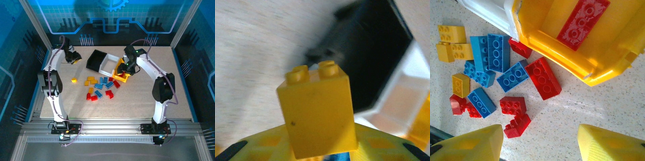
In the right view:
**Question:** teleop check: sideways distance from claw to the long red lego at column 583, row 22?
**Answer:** Right by 5.3 centimeters

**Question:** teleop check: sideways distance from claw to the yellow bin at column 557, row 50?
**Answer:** Right by 2.3 centimeters

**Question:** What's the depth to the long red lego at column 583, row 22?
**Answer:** 15.8 centimeters

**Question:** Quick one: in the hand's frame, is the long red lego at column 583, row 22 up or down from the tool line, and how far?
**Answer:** Up by 6.7 centimeters

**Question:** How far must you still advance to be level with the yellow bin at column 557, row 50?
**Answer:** 9.9 centimeters

